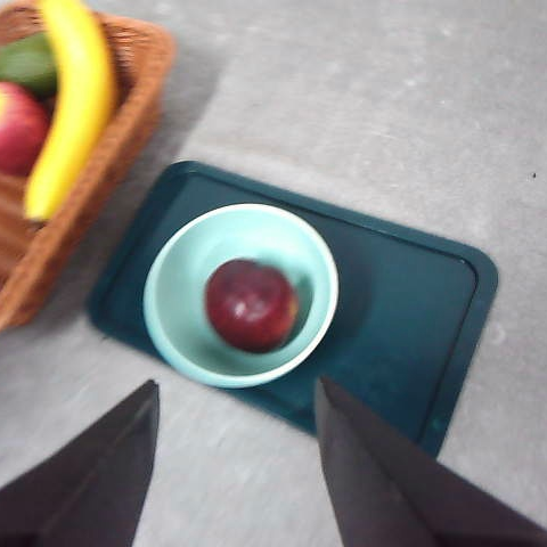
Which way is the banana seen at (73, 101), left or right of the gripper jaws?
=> left
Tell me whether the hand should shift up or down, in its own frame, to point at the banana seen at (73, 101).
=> up
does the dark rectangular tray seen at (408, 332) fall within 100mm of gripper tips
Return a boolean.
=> false
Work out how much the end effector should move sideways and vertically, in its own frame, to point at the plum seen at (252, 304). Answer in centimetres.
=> right by 1.0cm / down by 6.0cm
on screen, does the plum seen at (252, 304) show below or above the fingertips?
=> above
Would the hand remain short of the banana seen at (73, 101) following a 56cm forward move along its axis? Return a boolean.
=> false
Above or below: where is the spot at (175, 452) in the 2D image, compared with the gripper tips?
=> below
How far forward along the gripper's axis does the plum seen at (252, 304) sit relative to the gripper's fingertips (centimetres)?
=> about 18.1cm
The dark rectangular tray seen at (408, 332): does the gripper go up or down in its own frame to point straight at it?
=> down
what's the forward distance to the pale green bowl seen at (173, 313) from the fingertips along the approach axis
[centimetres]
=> about 20.5cm
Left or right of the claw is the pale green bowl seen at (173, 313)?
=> left
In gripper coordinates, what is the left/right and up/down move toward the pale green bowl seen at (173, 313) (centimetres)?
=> left by 4.1cm / down by 7.8cm
